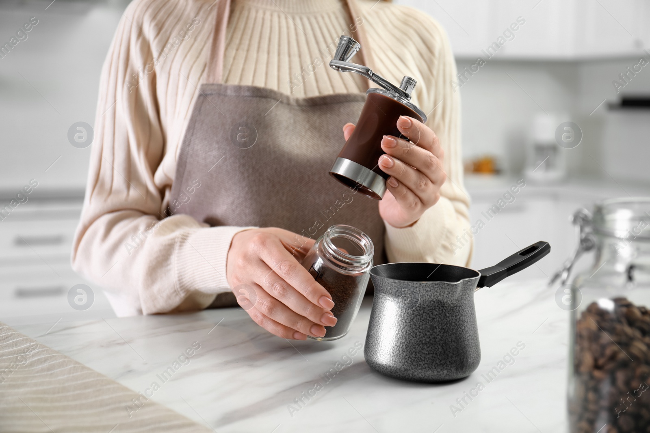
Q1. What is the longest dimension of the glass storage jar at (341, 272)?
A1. 4.3 inches

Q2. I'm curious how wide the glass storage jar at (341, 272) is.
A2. 2.5 inches

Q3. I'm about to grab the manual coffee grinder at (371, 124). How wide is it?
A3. 2.5 inches

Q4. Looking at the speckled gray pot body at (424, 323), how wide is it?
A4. 4.0 inches

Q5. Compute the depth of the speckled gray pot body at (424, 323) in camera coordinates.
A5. 29.4 inches

